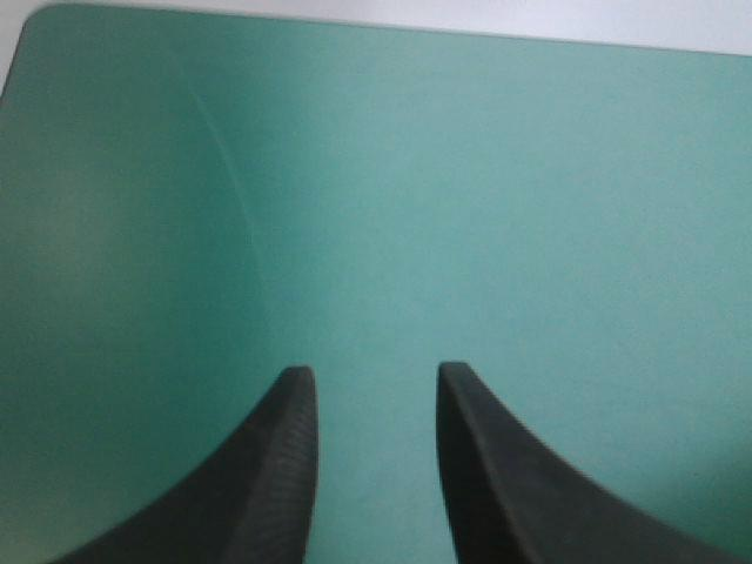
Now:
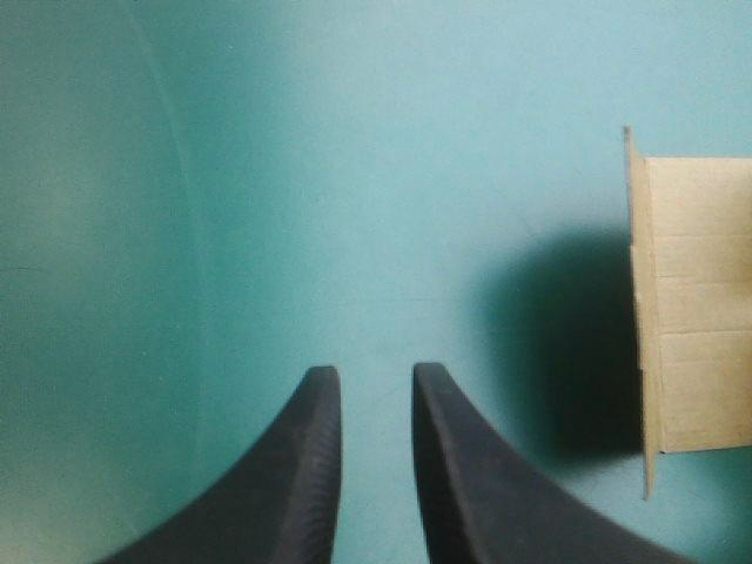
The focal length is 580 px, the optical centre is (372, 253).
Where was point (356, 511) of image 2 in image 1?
out of view
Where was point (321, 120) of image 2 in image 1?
[381, 200]
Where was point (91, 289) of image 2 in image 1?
[168, 373]
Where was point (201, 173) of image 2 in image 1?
[270, 255]
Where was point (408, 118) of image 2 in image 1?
[463, 197]
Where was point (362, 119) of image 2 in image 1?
[420, 199]
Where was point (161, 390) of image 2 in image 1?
hidden
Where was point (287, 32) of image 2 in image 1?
[345, 116]
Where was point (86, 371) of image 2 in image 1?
[165, 457]
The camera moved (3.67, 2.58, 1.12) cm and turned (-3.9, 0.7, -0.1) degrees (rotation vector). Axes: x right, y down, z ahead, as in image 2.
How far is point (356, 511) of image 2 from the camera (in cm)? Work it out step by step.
Match in image 1: out of view, so can't triangulate
Estimated depth: about 31.0 cm
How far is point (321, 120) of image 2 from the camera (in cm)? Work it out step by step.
Match in image 1: (381, 200)
Lens distortion: small
Without the rotation = (381, 200) rotated by (3.9, -0.7, 0.1) degrees = (374, 160)
Shift in x = 374 - 321 = 53 px
Pixels from centre = 374 - 372 = 2 px
Depth = (focal length * move right - pixels from centre * move ahead) / shift = (580 * 3.67 - 2 * 1.12) / 53 = (2128.6 - 2.24) / 53 = 2126.36 / 53 = 40.1 cm
